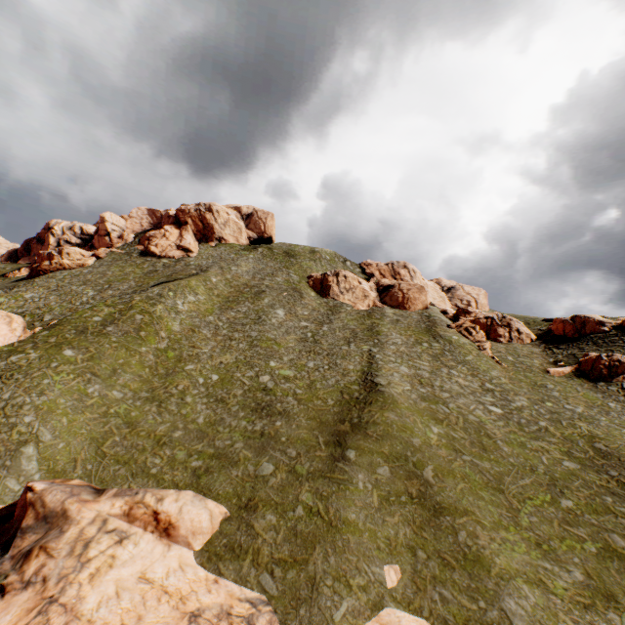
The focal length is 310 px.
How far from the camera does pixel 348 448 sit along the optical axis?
2509 cm

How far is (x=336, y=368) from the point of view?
3816 cm

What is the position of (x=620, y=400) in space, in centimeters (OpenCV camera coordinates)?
(3368, 966, 3416)

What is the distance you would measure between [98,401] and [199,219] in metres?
60.9

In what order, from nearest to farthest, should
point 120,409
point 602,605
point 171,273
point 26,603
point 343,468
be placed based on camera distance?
point 26,603 < point 602,605 < point 343,468 < point 120,409 < point 171,273

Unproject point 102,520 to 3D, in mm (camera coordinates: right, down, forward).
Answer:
(-11554, 11393, 17156)

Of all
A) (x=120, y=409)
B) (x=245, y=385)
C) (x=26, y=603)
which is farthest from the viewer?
(x=245, y=385)

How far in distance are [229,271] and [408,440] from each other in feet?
167

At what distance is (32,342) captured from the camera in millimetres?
33125

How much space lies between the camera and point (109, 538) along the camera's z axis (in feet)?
53.5

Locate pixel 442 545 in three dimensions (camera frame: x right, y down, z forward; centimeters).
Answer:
(758, 1354, 1817)

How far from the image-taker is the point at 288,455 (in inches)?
976

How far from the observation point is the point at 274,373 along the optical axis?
121 ft

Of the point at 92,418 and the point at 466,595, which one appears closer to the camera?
the point at 466,595

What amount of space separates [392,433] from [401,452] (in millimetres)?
1982

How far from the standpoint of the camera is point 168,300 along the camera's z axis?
1812 inches

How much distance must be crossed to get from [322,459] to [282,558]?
25.4 ft

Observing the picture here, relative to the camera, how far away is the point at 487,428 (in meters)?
29.4

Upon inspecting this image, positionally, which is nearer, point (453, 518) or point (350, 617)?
point (350, 617)

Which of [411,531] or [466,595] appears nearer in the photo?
[466,595]

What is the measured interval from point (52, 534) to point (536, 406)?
4111 cm

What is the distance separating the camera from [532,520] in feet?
66.1

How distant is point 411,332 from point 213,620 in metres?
41.3
